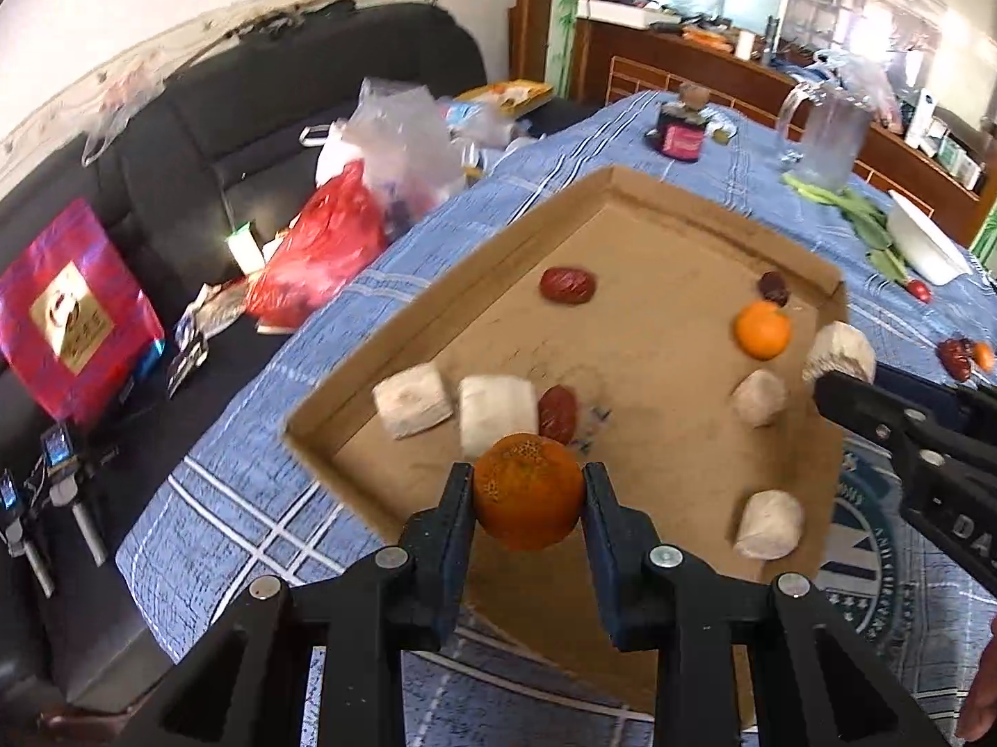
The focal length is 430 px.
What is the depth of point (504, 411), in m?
0.166
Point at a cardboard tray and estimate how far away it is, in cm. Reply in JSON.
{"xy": [653, 354], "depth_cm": 22.9}
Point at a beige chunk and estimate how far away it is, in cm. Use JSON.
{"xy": [772, 520], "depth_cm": 14.6}
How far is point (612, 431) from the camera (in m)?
0.196
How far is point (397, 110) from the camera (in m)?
0.601
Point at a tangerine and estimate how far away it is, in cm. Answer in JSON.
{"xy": [529, 486], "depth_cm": 10.2}
